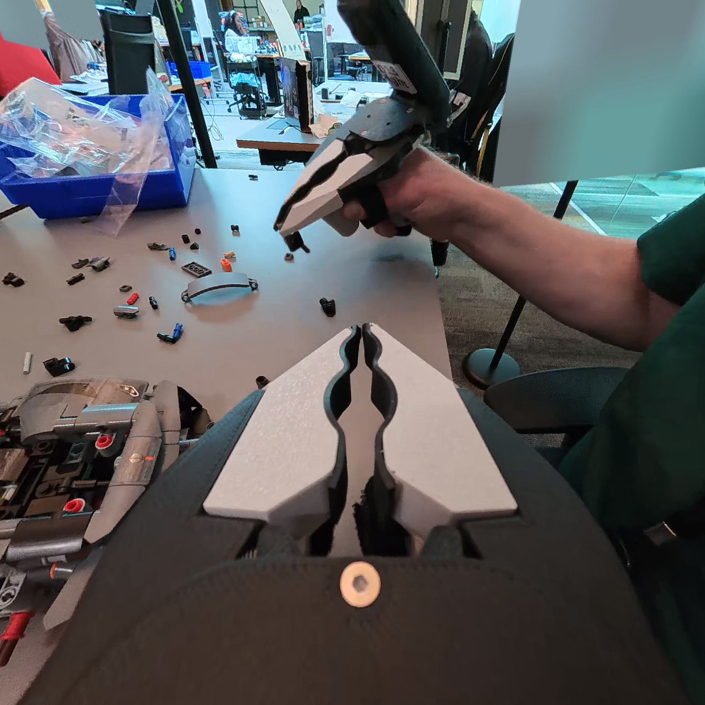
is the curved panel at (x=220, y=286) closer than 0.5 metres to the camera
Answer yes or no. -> yes
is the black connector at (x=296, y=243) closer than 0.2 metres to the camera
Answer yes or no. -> no
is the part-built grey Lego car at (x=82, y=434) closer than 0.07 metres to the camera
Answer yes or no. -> no
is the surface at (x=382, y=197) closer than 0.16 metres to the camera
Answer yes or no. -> no
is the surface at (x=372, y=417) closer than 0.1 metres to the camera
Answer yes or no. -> no
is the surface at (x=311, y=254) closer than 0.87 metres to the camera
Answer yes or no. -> yes
